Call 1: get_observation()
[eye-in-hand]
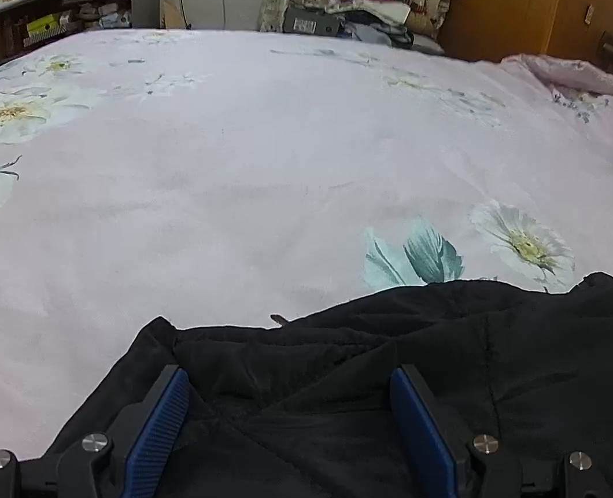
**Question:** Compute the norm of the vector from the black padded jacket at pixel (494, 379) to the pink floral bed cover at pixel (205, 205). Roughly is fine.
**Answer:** approx 184 millimeters

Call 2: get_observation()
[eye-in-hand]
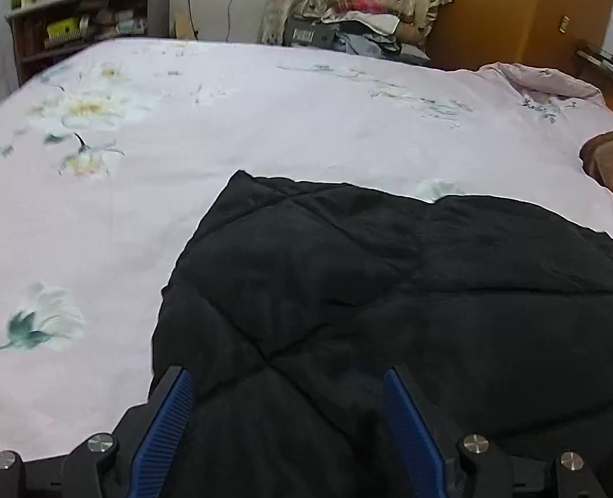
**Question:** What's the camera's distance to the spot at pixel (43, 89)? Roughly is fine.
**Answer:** Its depth is about 444 millimeters.

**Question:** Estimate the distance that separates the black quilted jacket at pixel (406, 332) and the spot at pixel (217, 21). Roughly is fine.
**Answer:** Roughly 1979 millimeters.

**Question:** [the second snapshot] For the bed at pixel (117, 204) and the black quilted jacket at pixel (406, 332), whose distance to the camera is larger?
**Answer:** The bed is the more distant one.

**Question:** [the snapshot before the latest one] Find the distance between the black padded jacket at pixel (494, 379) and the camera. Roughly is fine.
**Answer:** It's 132 millimeters away.

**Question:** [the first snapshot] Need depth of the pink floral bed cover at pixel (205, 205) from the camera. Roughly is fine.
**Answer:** It's about 210 millimeters away.

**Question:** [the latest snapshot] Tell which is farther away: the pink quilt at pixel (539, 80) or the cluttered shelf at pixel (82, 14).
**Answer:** The cluttered shelf is the farther one.

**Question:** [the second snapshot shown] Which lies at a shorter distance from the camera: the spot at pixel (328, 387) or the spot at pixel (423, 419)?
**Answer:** That would be the spot at pixel (423, 419).

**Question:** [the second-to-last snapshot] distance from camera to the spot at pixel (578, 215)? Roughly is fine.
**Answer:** Depth: 311 millimeters.

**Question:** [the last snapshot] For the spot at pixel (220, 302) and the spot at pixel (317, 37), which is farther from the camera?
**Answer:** The spot at pixel (317, 37) is further.

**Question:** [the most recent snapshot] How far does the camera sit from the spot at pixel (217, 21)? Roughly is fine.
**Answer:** Its depth is about 1579 millimeters.

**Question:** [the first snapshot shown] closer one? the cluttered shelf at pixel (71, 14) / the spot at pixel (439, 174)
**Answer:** Looks like the spot at pixel (439, 174).

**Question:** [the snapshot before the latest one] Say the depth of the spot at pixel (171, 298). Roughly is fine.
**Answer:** I'd say 158 millimeters.

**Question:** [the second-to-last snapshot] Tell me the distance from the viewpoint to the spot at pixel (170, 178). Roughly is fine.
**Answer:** The camera is 223 millimeters from the spot at pixel (170, 178).

